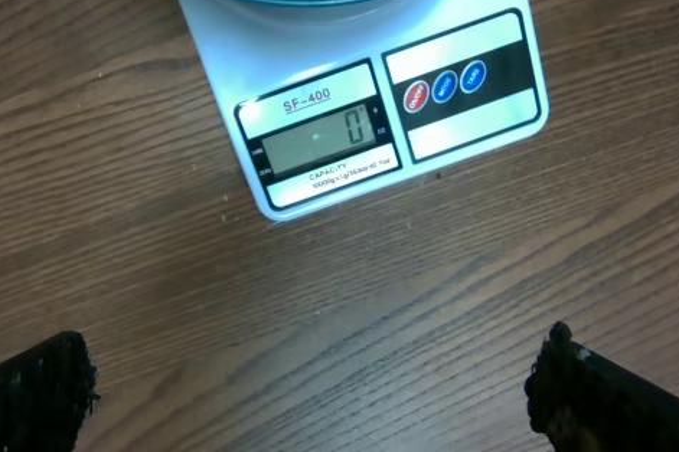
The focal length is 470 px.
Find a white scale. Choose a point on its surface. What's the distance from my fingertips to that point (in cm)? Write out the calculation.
Where the fingertips would meet: at (316, 359), depth ≈ 9.5 cm
White scale: at (375, 89), depth ≈ 22.1 cm
Ahead = object depth - fingertip depth = 22.1 - 9.5 = 12.6 cm
Right of the fingertips ≈ 2.6 cm
Down from the fingertips ≈ -8.3 cm
Straight-line distance = √(ahead² + right² + down²) = √(12.6² + 2.6² + (-8.3)²) = 15.3 cm
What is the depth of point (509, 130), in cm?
23.1
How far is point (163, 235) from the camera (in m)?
0.25
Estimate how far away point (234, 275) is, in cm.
25.3
